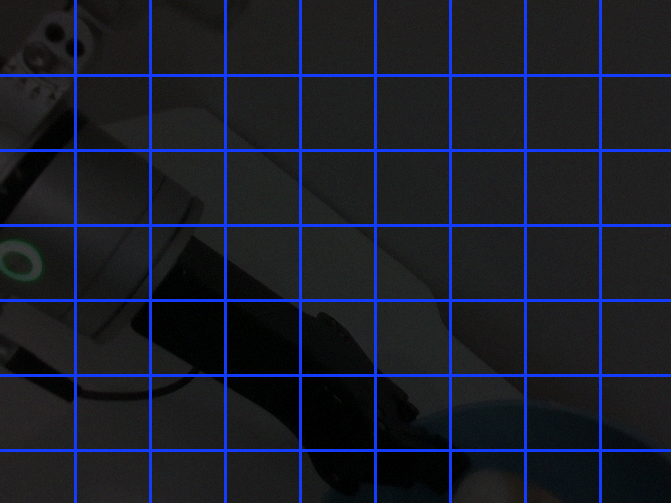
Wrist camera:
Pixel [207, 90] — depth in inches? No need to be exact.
Measured from the camera, pixel [207, 90] is 27 in away.
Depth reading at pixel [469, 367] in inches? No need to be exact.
The estimated depth of pixel [469, 367] from the camera is 18 in.
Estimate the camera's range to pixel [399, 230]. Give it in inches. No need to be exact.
From the lens, pixel [399, 230] is about 21 in away.
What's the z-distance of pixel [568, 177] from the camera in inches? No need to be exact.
In this image, the depth of pixel [568, 177] is roughly 15 in.
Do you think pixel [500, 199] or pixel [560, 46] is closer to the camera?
Of pixel [500, 199] and pixel [560, 46], the shallower in depth is pixel [560, 46].
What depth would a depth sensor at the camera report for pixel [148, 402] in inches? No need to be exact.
The distance from the camera to pixel [148, 402] is 16 in.
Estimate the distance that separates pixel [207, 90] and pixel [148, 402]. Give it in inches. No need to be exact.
A straight line from pixel [207, 90] to pixel [148, 402] would be 15 in long.
